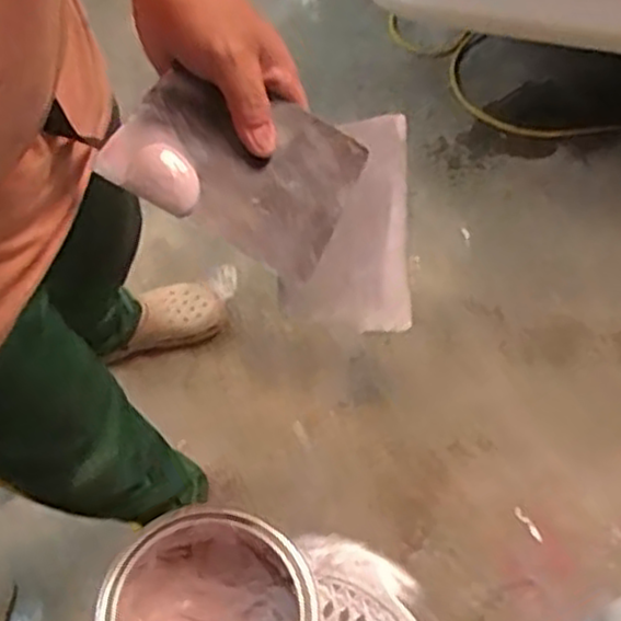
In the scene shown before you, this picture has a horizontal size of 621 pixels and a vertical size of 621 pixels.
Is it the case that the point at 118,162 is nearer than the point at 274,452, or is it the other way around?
the point at 118,162

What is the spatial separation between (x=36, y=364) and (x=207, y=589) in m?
0.252

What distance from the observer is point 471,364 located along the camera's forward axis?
4.881 ft

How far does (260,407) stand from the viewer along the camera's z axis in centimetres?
141.3

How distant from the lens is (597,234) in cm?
162.5

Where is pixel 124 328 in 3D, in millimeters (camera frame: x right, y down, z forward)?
(-317, 30, 1352)

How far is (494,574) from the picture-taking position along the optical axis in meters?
1.282

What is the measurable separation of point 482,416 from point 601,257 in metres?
0.433

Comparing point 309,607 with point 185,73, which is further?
point 309,607

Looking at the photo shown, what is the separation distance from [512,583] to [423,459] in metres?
0.233

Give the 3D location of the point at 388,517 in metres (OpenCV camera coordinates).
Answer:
(0.124, 0.331, 1.298)

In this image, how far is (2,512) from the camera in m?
1.344

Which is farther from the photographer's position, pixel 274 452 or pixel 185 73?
pixel 274 452

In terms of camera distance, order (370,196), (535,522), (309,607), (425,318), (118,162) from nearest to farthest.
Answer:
(118,162), (370,196), (309,607), (535,522), (425,318)

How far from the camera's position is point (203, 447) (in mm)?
1383

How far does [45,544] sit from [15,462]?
0.613 metres

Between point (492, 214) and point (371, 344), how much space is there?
1.344ft

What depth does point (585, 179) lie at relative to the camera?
1.702 metres

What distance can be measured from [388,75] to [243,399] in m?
0.963

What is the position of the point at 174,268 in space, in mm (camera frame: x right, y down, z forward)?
(-265, -81, 1554)

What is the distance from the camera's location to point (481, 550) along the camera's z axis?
130.1 cm

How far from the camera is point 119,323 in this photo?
4.418ft

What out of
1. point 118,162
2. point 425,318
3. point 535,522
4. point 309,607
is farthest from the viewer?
point 425,318
